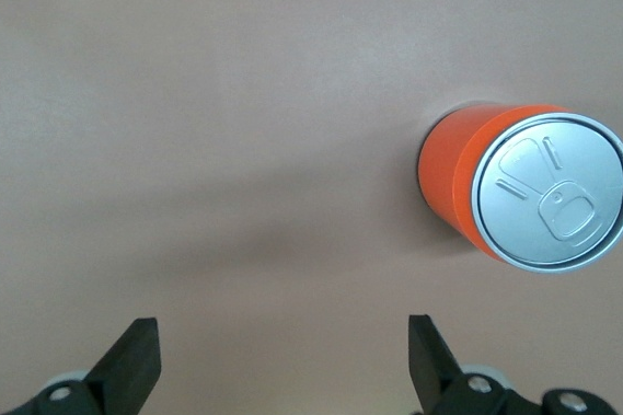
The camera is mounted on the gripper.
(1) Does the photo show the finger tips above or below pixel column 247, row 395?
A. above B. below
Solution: A
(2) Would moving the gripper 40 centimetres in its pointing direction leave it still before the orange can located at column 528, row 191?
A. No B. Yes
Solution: A
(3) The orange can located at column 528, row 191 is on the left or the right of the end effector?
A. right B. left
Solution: A
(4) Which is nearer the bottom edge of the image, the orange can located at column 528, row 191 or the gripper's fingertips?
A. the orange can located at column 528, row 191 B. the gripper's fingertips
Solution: B
